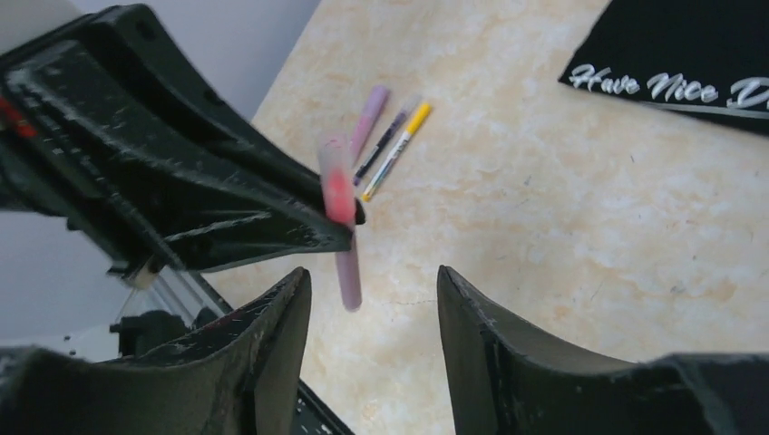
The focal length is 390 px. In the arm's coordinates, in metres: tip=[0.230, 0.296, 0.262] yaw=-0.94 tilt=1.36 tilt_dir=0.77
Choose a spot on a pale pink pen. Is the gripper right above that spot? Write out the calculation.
Pale pink pen: pixel (335, 160)
Where the gripper would land: (526, 350)
Error right in the image ~ -0.002 m
Error up in the image ~ 0.038 m
Image right, in the arm's axes = (cos(yaw), sin(yaw)) = (cos(-0.94), sin(-0.94)) = (0.590, -0.808)
Image up, in the arm's axes = (-sin(yaw), cos(yaw)) = (0.808, 0.590)
Move = error right * image right + error up * image up = -0.002 * (0.590, -0.808) + 0.038 * (0.808, 0.590) = (0.030, 0.024) m
Goal = tip + move = (0.230, 0.296) + (0.030, 0.024) = (0.260, 0.320) m
Length of the move = sqrt(0.030**2 + 0.024**2) = 0.038 m
Lined up (within 0.02 m)? 0.038 >= 0.02, so no
